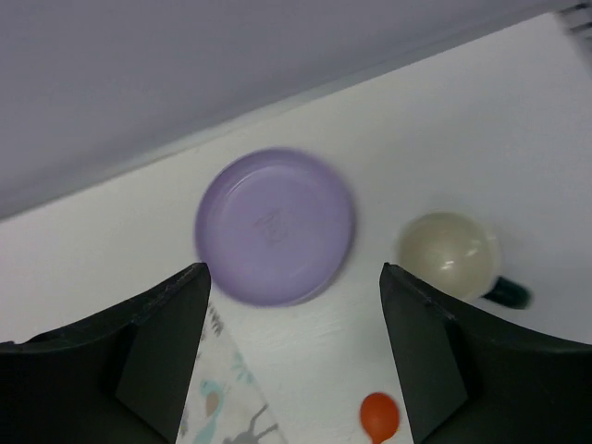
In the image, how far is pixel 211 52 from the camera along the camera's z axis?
41.5cm

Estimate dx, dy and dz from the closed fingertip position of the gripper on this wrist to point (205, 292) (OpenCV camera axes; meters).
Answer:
(-0.035, 0.009, -0.001)

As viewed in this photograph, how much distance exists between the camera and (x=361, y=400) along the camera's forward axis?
0.39 meters

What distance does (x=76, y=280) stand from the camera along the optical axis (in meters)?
0.52

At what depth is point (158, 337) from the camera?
9.8 cm

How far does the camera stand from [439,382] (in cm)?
8.7

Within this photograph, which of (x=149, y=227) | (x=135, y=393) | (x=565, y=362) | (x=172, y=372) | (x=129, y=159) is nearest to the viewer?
(x=565, y=362)

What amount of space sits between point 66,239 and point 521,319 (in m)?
0.60

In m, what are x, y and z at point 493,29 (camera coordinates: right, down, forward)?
(0.255, -0.243, 0.456)

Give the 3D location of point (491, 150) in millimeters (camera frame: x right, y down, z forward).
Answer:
(231, -81, 419)

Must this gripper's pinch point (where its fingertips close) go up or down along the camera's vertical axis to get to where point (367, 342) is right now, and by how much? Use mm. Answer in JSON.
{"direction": "down", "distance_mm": 115}

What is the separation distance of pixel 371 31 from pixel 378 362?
390mm

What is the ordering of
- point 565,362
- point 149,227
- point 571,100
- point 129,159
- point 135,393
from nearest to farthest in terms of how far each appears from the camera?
point 565,362
point 135,393
point 571,100
point 149,227
point 129,159

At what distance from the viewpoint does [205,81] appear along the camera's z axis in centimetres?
46.1

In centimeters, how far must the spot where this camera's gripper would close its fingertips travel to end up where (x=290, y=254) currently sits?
30.0

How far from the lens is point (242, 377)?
42.7 cm

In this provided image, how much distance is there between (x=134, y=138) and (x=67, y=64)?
0.17 metres

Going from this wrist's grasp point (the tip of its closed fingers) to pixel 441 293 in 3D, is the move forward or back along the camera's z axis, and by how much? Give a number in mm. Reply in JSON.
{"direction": "back", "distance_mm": 44}

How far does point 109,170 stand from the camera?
1.815ft

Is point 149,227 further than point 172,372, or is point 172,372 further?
point 149,227

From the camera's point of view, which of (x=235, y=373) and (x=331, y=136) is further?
(x=331, y=136)

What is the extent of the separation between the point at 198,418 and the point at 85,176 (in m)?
0.39

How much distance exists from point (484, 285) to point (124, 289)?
1.432 feet

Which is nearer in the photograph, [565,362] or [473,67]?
[565,362]

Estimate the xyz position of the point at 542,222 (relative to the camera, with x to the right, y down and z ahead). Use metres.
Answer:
(0.269, 0.002, 0.388)

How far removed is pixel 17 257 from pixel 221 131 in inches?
14.77

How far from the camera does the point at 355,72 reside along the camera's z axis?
49.0cm
